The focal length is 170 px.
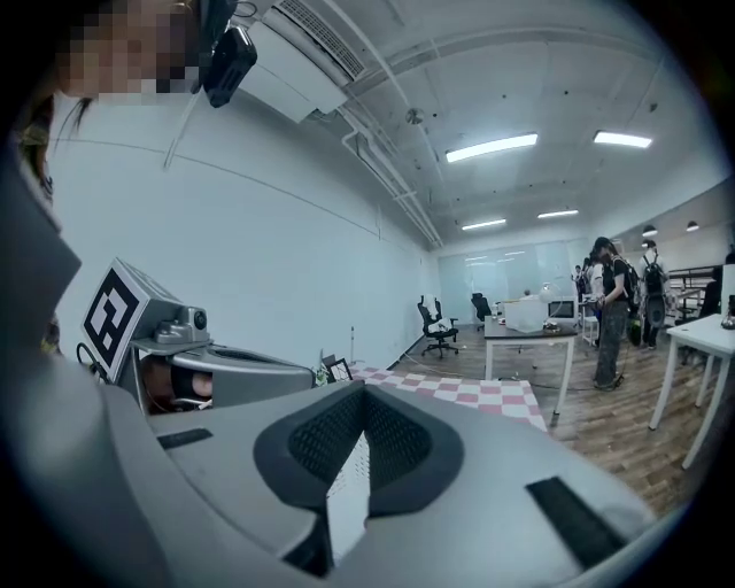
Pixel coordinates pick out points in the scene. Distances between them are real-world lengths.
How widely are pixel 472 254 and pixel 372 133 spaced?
14.630ft

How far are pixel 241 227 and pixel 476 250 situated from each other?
553.0 cm

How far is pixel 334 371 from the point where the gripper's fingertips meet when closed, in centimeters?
68.2

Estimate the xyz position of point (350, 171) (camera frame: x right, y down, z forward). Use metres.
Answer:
(-0.201, -1.610, 2.032)

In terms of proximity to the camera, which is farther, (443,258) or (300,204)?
(443,258)

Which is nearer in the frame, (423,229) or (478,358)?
(478,358)

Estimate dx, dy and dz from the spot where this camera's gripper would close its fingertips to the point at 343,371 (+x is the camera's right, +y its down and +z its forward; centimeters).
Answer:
(-9.3, 31.1, 63.5)

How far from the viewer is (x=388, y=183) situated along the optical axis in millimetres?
2090

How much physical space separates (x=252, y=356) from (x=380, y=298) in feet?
7.516

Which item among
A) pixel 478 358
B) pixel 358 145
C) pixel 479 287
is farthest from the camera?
pixel 479 287

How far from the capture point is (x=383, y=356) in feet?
7.677

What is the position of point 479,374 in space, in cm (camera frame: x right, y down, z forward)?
(152.4, 111.8, 193.7)

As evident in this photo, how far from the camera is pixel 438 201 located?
4.110 meters

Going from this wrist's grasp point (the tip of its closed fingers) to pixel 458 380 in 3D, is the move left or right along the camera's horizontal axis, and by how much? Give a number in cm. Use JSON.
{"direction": "right", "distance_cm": 42.7}

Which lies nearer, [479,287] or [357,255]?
[357,255]

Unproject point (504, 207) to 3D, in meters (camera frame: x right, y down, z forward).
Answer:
(4.028, -2.454, 3.905)

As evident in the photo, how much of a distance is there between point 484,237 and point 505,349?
3411mm

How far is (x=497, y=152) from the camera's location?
7.032 feet

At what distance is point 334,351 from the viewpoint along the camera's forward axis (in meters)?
1.593

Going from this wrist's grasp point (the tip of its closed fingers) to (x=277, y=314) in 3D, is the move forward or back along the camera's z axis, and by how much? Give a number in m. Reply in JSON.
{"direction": "forward", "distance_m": 1.050}

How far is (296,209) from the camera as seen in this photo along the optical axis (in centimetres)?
133.9

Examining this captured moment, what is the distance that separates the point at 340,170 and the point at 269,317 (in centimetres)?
187.1

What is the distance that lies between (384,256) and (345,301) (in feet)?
3.791

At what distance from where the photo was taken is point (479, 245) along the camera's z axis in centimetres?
450.0

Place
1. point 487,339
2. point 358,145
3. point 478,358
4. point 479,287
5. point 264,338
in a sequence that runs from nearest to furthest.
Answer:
point 264,338
point 487,339
point 358,145
point 478,358
point 479,287

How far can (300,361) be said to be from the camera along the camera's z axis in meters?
1.274

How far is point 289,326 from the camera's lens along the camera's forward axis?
1.234 meters
